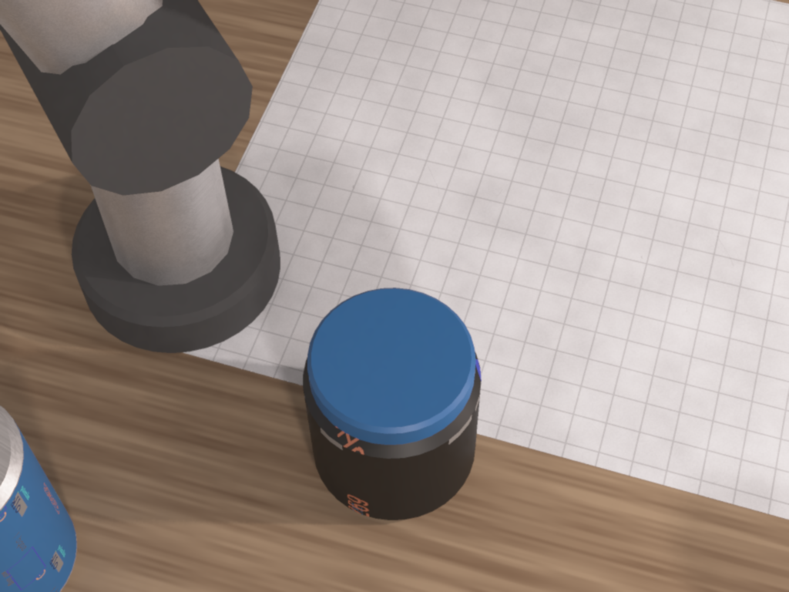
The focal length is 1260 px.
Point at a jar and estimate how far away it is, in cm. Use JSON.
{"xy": [392, 402], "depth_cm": 55.9}
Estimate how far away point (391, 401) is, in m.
0.559
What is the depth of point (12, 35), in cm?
51.5
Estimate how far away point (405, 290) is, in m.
0.591
